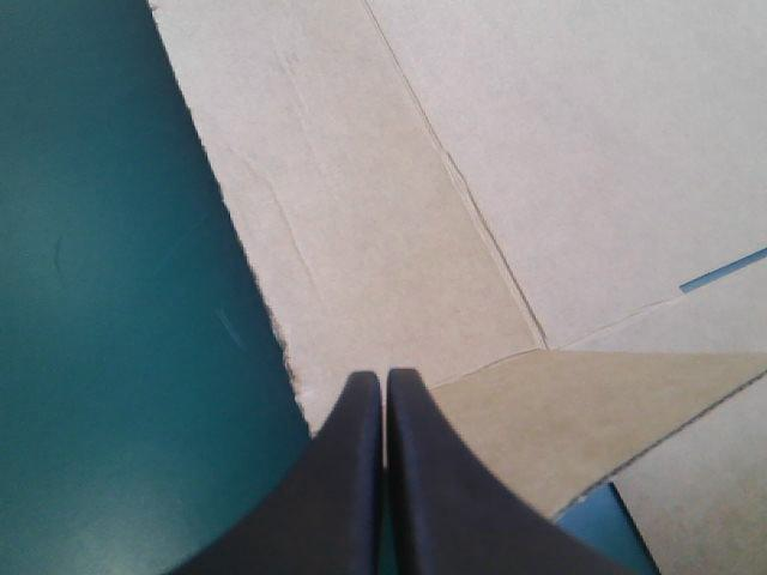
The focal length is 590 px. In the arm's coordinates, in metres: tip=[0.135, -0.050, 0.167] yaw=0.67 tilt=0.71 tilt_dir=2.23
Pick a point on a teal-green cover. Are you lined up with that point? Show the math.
Teal-green cover: pixel (109, 301)
Where the gripper would land if it went straight down: (382, 437)
Error right in the picture ~ -0.096 m
Error up in the picture ~ 0.049 m
Picture right, in the arm's axes = (cos(yaw), sin(yaw)) = (cos(0.67), sin(0.67)) = (0.784, 0.621)
Picture up, in the arm's axes = (-sin(yaw), cos(yaw)) = (-0.621, 0.784)
Move = error right * picture right + error up * picture up = -0.096 * (0.784, 0.621) + 0.049 * (-0.621, 0.784) = (-0.106, -0.021) m
New position = tip + move = (0.135, -0.050) + (-0.106, -0.021) = (0.029, -0.071) m
Distance to move = sqrt((-0.106)**2 + (-0.021)**2) = 0.108 m
Lined up (within 0.02 m)? 0.108 >= 0.02, so no
